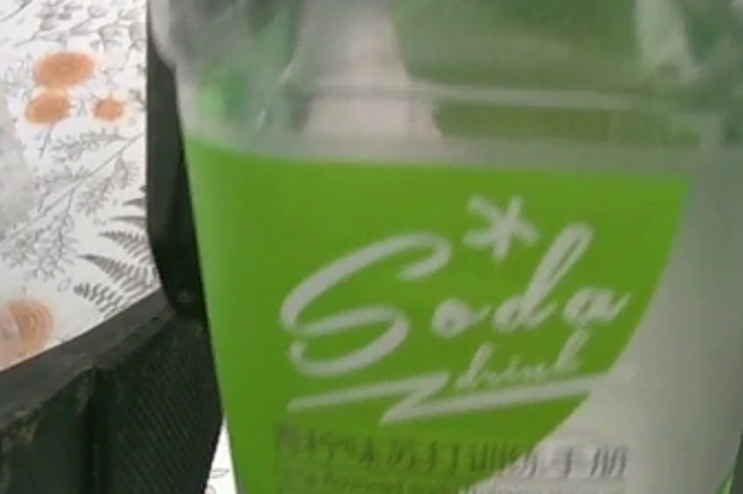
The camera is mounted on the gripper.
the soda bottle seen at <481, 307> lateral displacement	right 0.2 centimeters
